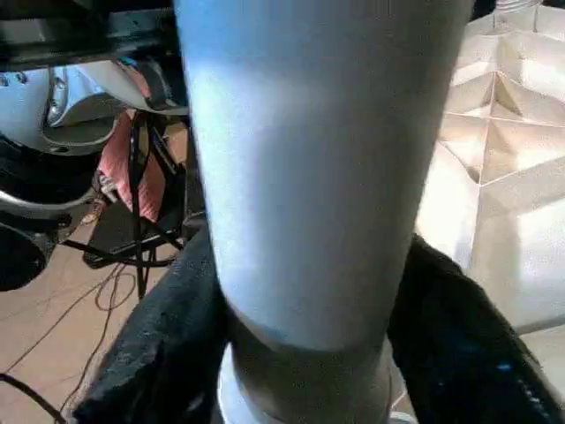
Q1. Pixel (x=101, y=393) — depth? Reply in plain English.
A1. About 5.5 cm from the camera.

